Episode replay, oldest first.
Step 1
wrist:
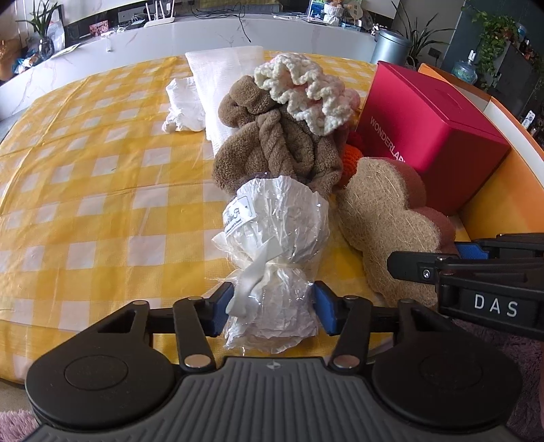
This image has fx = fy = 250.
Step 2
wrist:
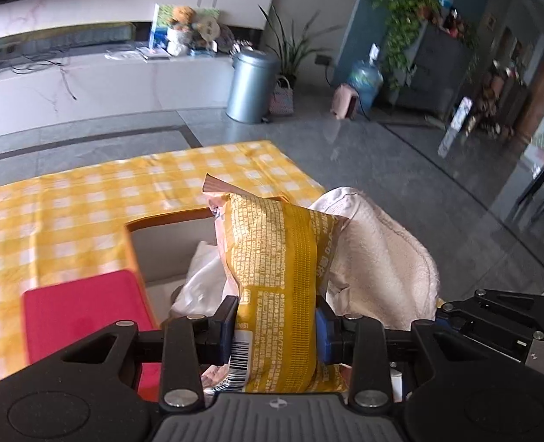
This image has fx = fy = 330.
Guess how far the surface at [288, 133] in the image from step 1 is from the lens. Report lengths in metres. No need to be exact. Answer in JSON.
{"answer_m": 0.20}

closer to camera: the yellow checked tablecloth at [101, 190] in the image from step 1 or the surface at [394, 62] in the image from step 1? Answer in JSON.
{"answer": "yellow checked tablecloth at [101, 190] in the image from step 1"}

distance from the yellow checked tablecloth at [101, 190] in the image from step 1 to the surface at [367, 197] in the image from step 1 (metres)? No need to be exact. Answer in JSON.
{"answer_m": 0.24}

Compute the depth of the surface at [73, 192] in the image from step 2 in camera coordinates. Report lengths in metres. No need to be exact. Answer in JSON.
{"answer_m": 0.48}

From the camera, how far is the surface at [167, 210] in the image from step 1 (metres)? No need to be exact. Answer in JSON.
{"answer_m": 0.21}

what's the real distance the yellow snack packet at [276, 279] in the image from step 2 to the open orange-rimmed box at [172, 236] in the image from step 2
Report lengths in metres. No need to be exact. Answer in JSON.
{"answer_m": 0.27}

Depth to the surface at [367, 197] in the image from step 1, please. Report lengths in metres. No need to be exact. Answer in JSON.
{"answer_m": 0.17}

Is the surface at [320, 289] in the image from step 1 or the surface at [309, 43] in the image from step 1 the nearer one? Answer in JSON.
{"answer": "surface at [320, 289] in the image from step 1"}

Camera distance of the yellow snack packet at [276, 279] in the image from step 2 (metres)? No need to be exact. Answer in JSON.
{"answer_m": 0.12}

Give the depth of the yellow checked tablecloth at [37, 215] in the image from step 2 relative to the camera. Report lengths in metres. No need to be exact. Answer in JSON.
{"answer_m": 0.42}

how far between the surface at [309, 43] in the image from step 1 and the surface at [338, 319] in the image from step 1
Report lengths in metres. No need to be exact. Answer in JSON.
{"answer_m": 1.84}

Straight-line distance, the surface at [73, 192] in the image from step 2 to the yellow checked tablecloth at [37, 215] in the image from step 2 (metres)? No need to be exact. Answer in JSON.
{"answer_m": 0.08}

